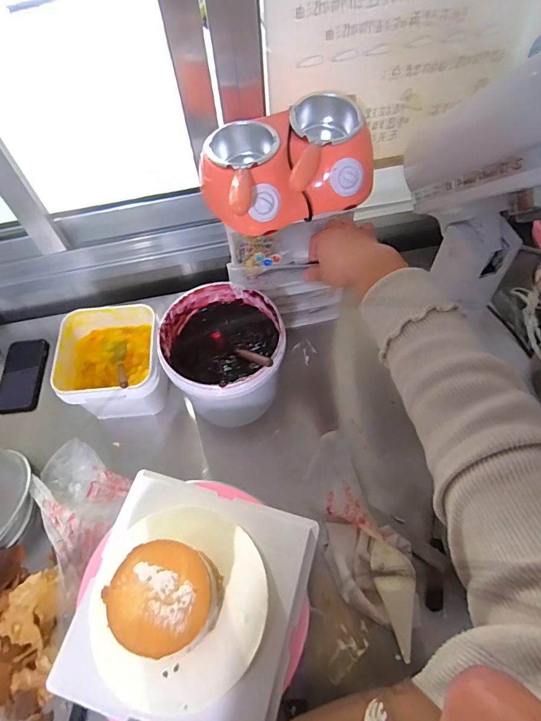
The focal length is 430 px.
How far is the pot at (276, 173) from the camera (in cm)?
60.2
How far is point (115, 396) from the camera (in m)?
0.716
